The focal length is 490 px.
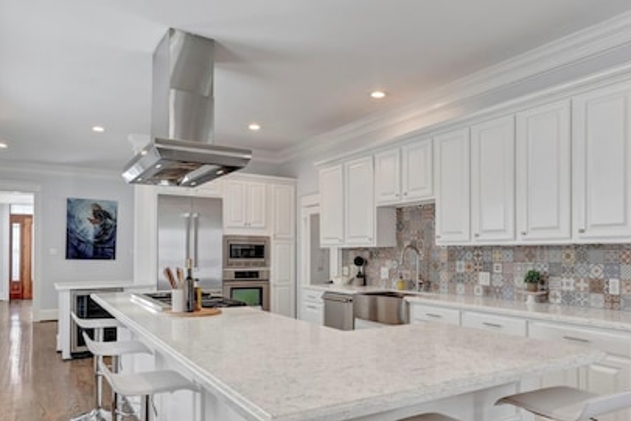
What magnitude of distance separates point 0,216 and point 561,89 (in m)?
12.8

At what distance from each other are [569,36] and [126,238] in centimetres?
784

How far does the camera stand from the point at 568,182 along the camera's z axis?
3108mm

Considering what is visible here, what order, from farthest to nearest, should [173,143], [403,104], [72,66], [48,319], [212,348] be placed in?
[48,319] > [403,104] > [72,66] > [173,143] > [212,348]

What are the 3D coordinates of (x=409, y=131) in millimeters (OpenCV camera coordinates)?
(902, -744, 4736)

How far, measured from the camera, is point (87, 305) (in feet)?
18.6

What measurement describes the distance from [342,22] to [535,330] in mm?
2252

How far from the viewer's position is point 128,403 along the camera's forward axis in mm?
3667

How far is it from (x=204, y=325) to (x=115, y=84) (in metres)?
2.78

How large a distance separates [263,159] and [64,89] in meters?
2.96

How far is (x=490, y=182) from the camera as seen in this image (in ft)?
11.9

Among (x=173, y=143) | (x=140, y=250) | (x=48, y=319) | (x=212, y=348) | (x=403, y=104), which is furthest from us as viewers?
(x=48, y=319)

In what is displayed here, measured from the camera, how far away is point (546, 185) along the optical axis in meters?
3.24

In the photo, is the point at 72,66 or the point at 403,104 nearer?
the point at 72,66

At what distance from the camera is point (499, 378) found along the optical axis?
4.73ft

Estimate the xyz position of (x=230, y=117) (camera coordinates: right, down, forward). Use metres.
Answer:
(-0.88, -0.96, 5.26)

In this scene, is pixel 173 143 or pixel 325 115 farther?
pixel 325 115

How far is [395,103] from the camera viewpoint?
189 inches

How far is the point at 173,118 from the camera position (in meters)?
3.24

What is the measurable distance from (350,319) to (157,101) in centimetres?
242

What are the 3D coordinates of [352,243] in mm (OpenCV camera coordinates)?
(378, 346, 5009)

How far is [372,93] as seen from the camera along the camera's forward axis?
4533 millimetres

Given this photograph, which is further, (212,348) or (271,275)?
(271,275)
